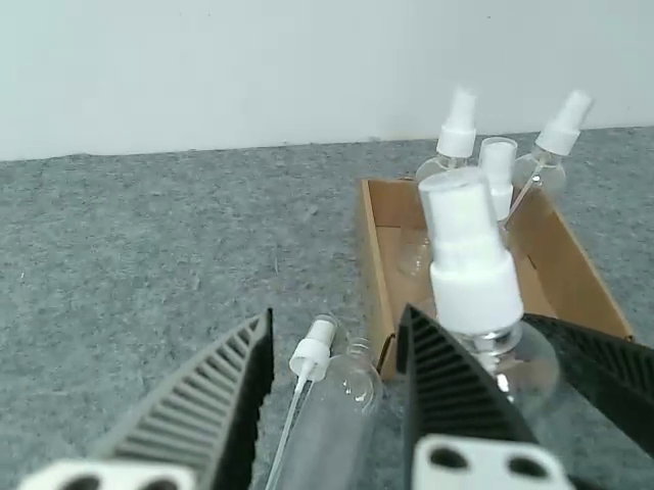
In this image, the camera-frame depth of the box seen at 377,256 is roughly 31.3 cm.
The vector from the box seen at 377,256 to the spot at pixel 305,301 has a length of 7.1 cm.
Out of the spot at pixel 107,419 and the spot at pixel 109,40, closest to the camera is the spot at pixel 107,419.
